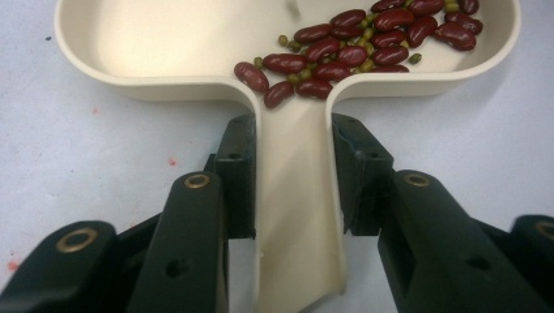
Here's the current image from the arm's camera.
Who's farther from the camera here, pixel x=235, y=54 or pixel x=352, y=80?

pixel x=235, y=54

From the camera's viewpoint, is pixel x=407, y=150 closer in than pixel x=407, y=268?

no

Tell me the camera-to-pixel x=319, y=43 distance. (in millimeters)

110 mm

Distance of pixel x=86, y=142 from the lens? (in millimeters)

119 mm

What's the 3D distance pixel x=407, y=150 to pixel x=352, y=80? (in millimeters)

41 mm

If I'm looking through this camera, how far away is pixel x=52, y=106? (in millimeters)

123 mm

